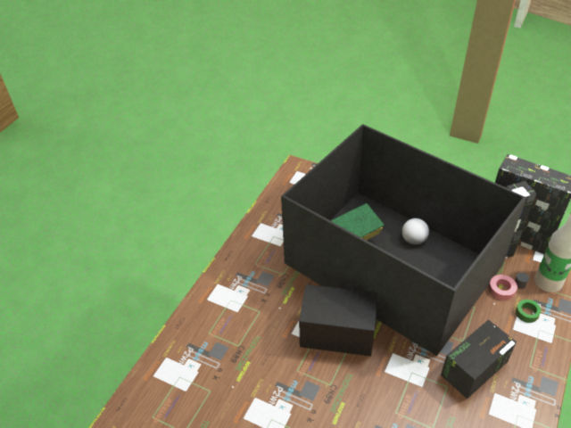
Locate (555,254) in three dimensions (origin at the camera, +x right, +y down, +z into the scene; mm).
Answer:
(560, 84, 1287)

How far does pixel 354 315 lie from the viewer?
122.3 cm

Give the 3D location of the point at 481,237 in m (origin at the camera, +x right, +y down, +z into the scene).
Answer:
(0.443, 0.053, 1.404)

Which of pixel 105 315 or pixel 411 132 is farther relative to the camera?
pixel 411 132

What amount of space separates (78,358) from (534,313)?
1.653 meters

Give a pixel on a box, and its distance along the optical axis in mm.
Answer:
(337, 320), 1216 mm

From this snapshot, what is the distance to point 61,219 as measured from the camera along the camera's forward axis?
2.796 metres

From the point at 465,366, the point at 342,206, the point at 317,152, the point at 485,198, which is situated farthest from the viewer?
the point at 317,152

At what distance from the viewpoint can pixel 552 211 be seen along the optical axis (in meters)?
1.346

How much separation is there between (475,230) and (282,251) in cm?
44.6

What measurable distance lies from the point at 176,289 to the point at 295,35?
200.2 cm

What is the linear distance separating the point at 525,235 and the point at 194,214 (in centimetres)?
167.0

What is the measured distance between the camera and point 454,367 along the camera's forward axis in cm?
117.6

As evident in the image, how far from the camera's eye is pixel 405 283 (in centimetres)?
118.6

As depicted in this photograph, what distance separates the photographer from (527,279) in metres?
1.358

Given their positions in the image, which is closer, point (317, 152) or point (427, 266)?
point (427, 266)

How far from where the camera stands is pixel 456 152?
3.034 metres

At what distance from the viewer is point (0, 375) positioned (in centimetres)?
225.8
